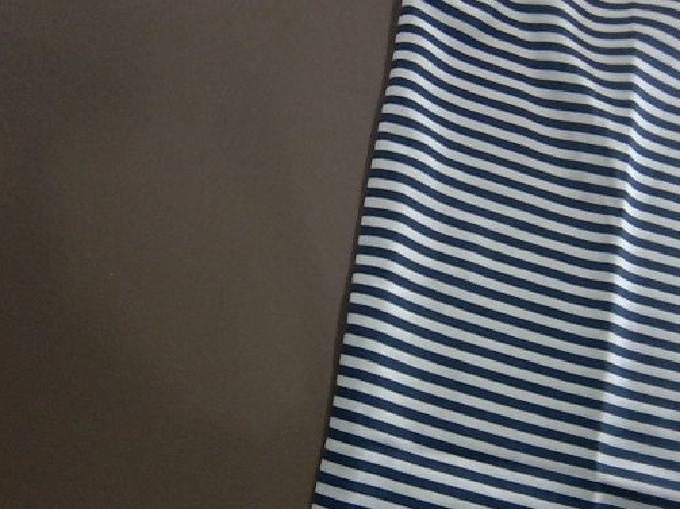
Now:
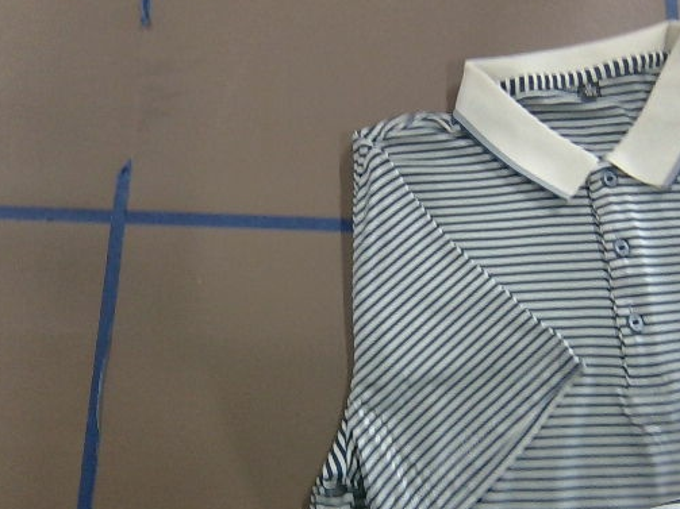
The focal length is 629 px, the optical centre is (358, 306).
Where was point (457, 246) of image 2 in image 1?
out of view
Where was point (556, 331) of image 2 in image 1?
out of view
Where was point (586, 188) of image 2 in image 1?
out of view
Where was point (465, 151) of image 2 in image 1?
out of view
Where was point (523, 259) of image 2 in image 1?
out of view
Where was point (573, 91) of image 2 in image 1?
out of view
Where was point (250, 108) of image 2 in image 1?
out of view
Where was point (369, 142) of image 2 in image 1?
out of view
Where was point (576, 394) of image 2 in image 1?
out of view
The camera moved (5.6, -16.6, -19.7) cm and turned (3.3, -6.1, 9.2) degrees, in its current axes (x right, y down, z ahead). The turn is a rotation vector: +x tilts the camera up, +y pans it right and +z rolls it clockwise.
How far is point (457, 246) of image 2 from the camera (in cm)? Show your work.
Match in image 1: out of view, so can't triangulate
Depth by eye: about 42.9 cm
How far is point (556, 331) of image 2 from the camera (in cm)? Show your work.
Match in image 1: out of view, so can't triangulate
Depth by eye: about 41.6 cm
